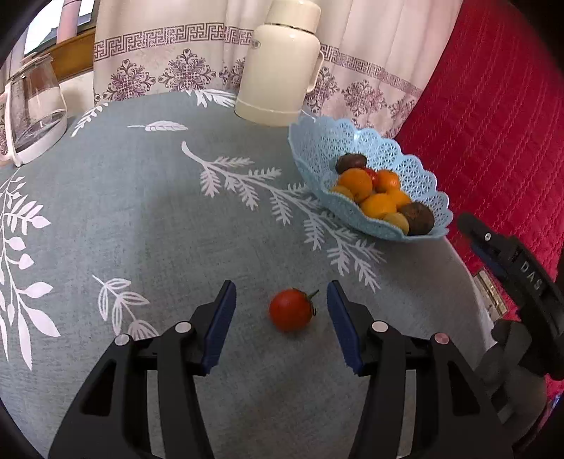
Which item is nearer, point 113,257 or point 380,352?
point 380,352

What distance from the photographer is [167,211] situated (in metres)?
0.175

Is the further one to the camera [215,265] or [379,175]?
[379,175]

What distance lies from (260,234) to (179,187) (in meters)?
0.096

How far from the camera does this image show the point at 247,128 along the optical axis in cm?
31.2

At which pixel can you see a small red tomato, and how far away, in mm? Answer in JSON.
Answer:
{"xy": [291, 310], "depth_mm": 122}

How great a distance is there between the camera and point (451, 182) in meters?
0.721

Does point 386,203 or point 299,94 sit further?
point 299,94

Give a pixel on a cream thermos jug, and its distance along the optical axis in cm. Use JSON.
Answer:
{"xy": [282, 64], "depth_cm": 27.0}

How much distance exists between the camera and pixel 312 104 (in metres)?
0.564

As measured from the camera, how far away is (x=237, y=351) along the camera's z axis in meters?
0.117

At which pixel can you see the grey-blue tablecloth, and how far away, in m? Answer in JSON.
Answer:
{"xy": [159, 219], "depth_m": 0.167}

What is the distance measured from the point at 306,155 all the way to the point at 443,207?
0.185 metres

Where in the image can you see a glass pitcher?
[34,106]

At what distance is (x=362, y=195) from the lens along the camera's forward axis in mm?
213

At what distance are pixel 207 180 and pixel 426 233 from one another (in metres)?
0.230

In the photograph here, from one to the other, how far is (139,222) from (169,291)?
7.3 cm

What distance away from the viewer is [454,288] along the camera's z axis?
184 mm

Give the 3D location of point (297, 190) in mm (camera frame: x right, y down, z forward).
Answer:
(19, -44, 234)

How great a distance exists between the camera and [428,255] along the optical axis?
0.212 metres

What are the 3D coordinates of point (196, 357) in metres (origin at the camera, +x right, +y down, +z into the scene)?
(-0.028, 0.043, 0.061)

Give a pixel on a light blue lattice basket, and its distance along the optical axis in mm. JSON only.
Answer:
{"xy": [317, 148], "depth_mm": 272}
